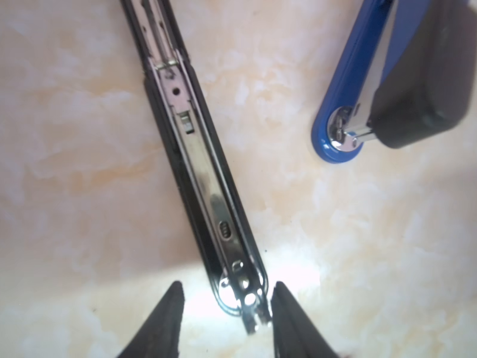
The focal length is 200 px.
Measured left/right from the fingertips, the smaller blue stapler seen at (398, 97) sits 3.0 inches right.
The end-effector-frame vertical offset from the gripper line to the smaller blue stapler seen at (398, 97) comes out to 3.1 inches up.
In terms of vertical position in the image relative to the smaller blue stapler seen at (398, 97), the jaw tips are further down.
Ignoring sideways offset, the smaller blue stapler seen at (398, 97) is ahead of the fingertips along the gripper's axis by 1.2 inches.
